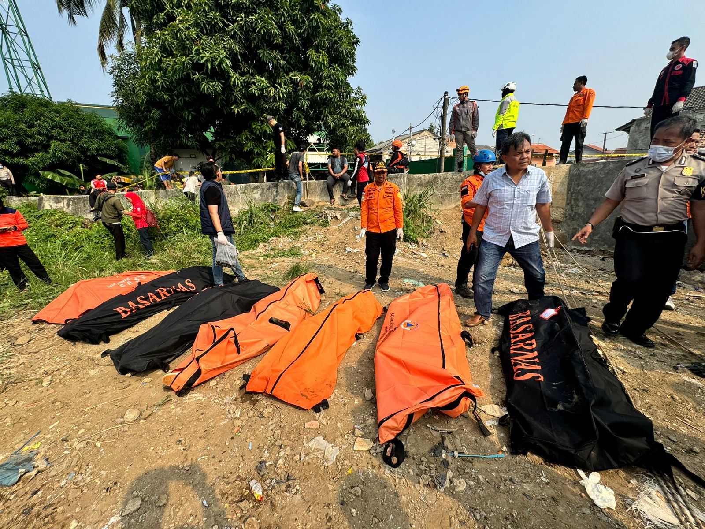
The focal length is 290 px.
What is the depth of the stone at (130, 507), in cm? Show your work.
Opposite edges: (122, 516), (140, 497)
Physical span: about 14.2 cm
Span in the image = sqrt((140 - 122)^2 + (516 - 497)^2) = 26 px
Depth = focal length * physical span / span in the image = 290 * 14.2 / 26 = 158.4 cm
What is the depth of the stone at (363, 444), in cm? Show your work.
Opposite edges: (354, 444), (373, 444)
Physical span: about 12.3 cm
Span in the image = 373 - 354 = 19 px
Depth = focal length * physical span / span in the image = 290 * 12.3 / 19 = 187.7 cm
